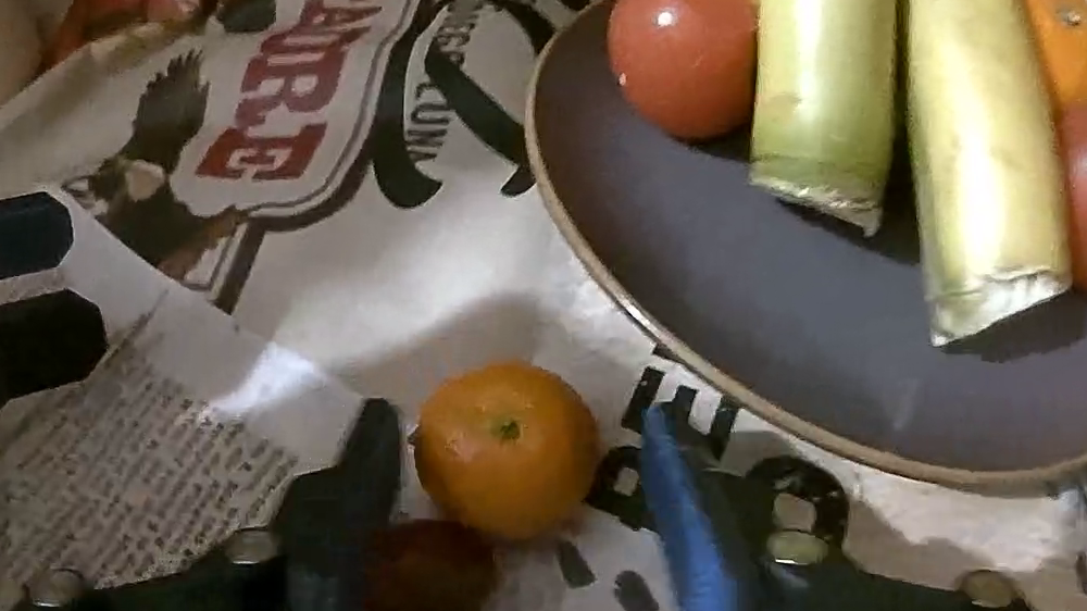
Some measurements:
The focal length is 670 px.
> Direction check: does moving the orange at pixel (503, 437) to the dark plate at pixel (806, 319) mean going left or right in the image? Answer in JSON.
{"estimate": "right"}
> Quick one: the orange at pixel (503, 437) wider than 8 centimeters? Answer in JSON.
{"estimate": false}
> To reach the dark plate at pixel (806, 319) in this image, which way should the orange at pixel (503, 437) go vertically? Answer in JSON.
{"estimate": "up"}
